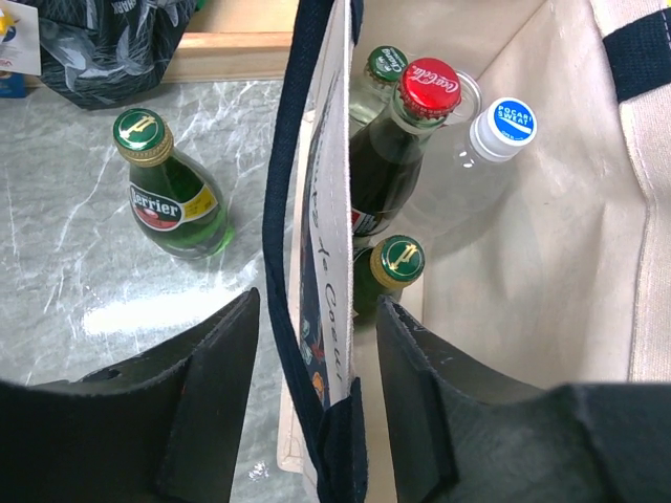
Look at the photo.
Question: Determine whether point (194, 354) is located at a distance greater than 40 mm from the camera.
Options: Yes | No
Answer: Yes

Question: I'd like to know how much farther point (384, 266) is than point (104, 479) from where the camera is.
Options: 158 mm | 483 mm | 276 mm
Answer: 158 mm

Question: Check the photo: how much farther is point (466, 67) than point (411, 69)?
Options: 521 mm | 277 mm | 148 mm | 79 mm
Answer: 148 mm

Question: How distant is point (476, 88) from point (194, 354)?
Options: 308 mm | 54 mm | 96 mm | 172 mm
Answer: 308 mm

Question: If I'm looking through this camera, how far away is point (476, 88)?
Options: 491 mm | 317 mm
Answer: 317 mm

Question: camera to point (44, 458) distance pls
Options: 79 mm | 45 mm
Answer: 45 mm

